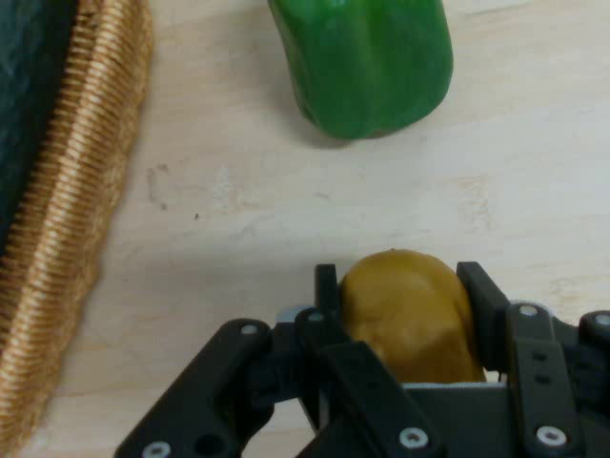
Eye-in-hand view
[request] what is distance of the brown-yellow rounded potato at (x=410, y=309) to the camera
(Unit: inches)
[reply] 6.5 in
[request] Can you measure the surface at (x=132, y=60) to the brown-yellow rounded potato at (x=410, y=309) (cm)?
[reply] 13.7 cm
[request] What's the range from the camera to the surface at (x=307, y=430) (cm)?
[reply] 24.5 cm
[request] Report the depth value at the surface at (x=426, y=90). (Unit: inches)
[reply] 8.8 in
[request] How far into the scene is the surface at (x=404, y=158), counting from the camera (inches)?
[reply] 10.0 in
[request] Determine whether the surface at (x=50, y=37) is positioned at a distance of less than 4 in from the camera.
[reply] Nope
